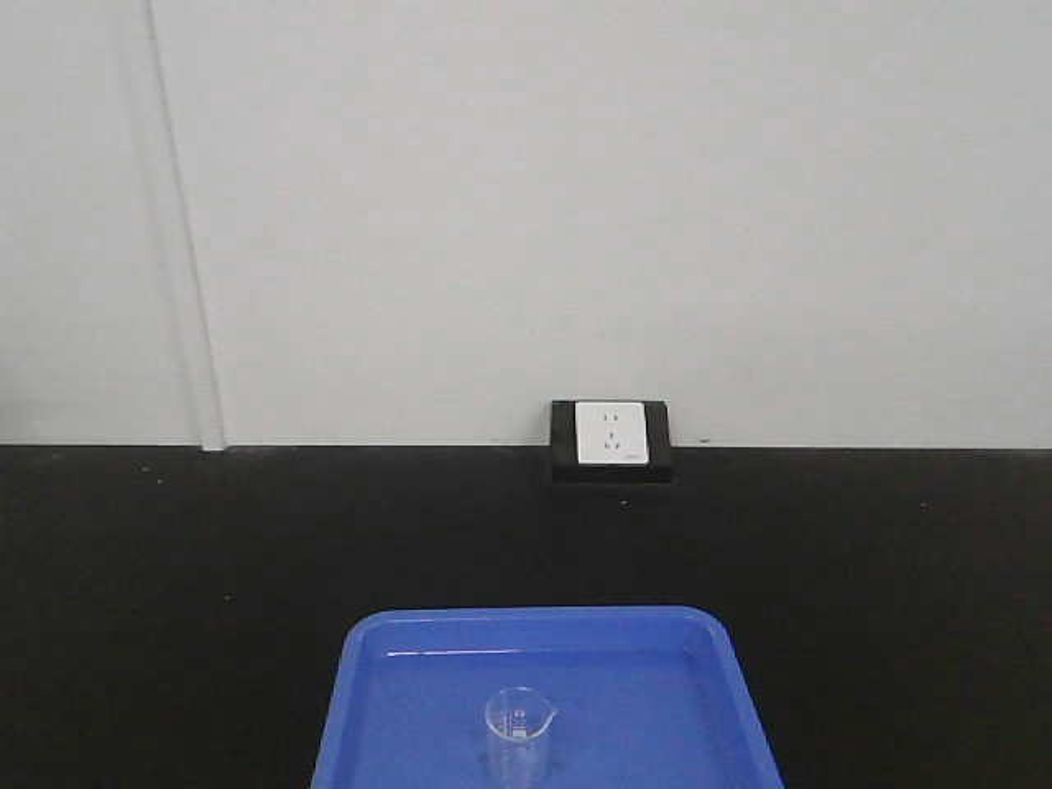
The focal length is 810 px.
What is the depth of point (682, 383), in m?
1.02
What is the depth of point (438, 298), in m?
0.98
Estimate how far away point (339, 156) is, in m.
0.91
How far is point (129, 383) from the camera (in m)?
1.04
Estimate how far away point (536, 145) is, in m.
0.90
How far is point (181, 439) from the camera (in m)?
1.07
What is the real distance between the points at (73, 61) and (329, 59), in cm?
27.3
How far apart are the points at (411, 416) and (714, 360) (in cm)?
39.1
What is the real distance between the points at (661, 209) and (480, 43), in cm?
27.0
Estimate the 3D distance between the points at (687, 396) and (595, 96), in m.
0.38
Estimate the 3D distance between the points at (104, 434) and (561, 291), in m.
0.63
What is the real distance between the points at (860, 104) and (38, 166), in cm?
91.8
